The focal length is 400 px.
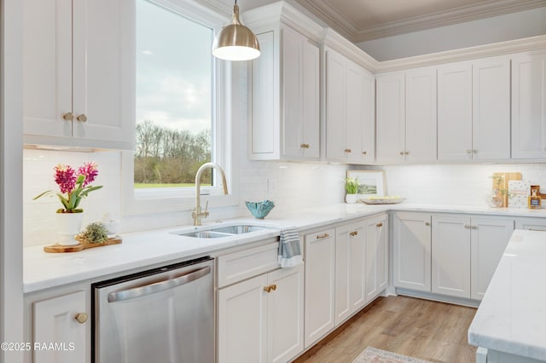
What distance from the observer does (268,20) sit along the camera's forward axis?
3.08 metres

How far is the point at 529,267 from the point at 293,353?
1591 millimetres

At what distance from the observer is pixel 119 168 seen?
7.48 ft

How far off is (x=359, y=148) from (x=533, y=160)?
1.65 m

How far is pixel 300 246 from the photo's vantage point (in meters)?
2.62

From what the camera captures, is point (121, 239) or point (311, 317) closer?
point (121, 239)

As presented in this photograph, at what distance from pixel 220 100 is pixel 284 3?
33.7 inches

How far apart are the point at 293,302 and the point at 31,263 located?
155 cm

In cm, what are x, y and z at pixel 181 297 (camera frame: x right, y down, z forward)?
(-40, 51, 175)

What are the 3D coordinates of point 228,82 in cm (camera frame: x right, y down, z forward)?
(-35, -77, 309)

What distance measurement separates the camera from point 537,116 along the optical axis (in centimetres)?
385

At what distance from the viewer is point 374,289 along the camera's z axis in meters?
3.88

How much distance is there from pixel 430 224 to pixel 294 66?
7.01 ft

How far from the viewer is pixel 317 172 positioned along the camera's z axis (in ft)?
13.9

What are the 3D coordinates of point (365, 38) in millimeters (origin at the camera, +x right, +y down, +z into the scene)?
(1180, -1822, 5102)

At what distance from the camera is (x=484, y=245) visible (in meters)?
3.79

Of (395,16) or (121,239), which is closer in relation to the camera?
(121,239)

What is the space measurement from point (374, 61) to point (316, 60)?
1293 mm

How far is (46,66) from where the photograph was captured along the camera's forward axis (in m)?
1.61

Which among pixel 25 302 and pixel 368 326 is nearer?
pixel 25 302

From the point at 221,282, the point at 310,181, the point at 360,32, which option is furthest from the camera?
the point at 360,32

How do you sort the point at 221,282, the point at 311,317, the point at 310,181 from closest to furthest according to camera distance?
1. the point at 221,282
2. the point at 311,317
3. the point at 310,181

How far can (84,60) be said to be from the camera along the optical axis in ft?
5.70
